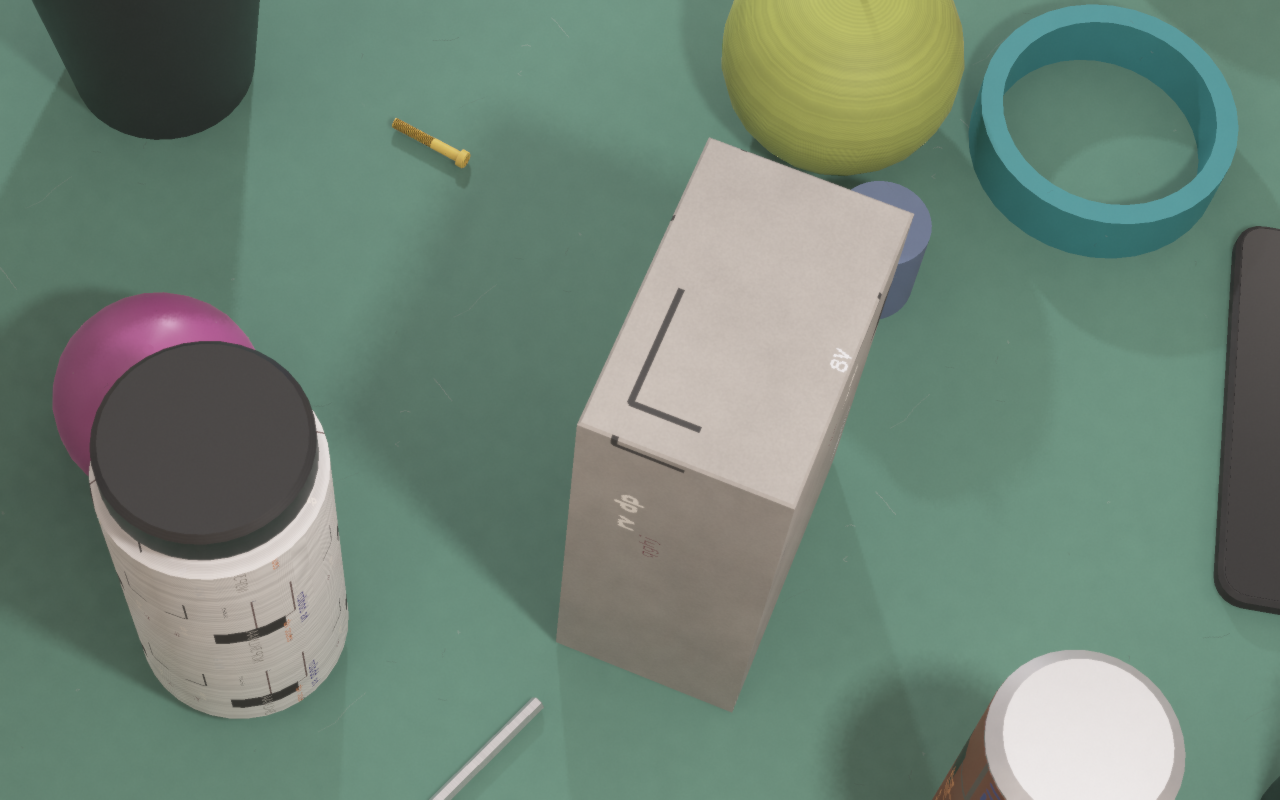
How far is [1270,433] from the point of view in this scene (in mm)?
811

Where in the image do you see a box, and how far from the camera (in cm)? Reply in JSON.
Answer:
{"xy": [721, 419], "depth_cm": 62.7}

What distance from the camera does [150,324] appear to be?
2.420ft

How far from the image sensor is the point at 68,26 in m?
0.775

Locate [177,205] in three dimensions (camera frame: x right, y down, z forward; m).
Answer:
(-0.160, -0.067, 0.832)

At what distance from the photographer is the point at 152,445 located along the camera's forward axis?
0.637 meters

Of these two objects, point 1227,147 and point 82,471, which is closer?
point 82,471

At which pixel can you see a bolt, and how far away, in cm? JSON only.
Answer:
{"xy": [433, 143], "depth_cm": 84.4}

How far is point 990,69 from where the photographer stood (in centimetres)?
85.0

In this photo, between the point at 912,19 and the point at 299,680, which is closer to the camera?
the point at 299,680

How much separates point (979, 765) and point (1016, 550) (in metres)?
0.171

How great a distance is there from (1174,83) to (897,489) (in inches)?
7.60

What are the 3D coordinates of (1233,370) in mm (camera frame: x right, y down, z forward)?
(202, -10, 821)

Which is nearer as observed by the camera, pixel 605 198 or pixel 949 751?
pixel 949 751

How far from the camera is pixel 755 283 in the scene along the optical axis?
0.646 meters

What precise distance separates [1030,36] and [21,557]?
1.285 ft

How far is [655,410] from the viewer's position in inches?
24.70

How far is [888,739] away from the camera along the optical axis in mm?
763

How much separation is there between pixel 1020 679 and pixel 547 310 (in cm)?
25.3
